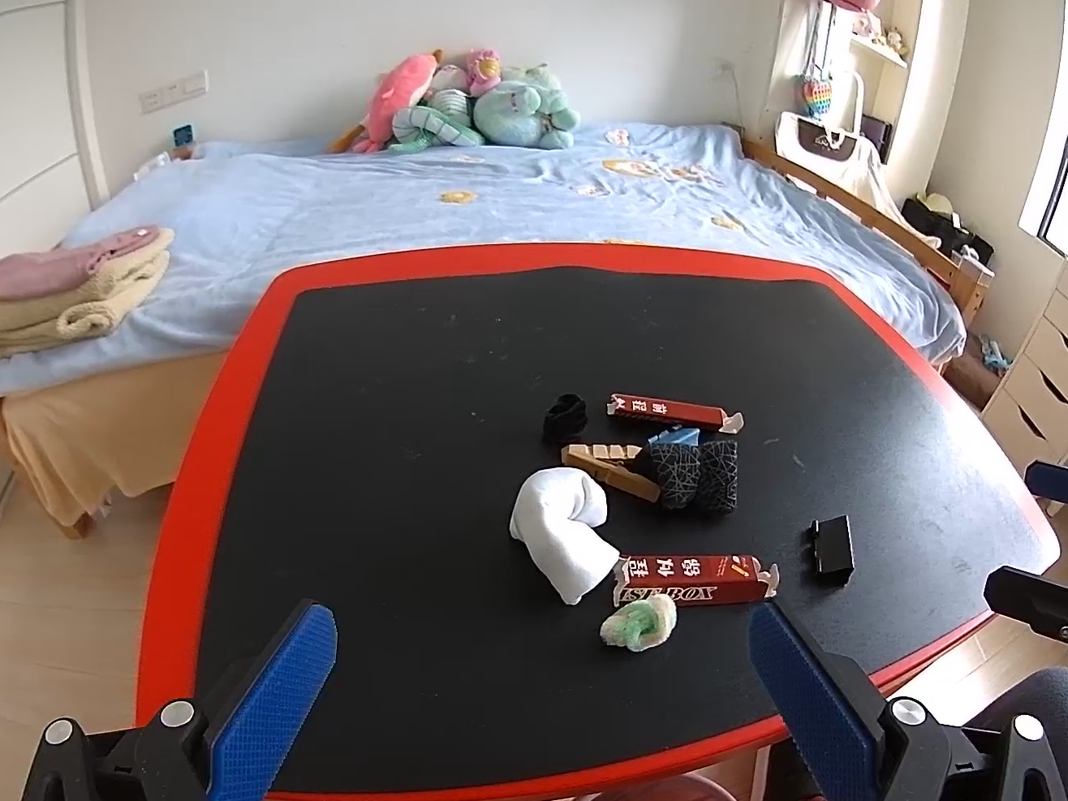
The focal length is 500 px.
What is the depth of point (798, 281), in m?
0.545
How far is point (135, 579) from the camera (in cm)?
67.7
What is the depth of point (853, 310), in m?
0.516
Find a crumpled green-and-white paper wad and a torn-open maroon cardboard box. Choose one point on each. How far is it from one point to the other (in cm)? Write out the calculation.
Crumpled green-and-white paper wad: at (639, 623), depth ≈ 22.0 cm
Torn-open maroon cardboard box: at (695, 579), depth ≈ 24.0 cm
Difference in the image plane ≈ 3.7 cm
Depth difference = 24.0 - 22.0 = 2.0 cm
Distance = √(difference in the image plane² + depth difference²) = √(3.7² + 2.0²) = 4.2 cm
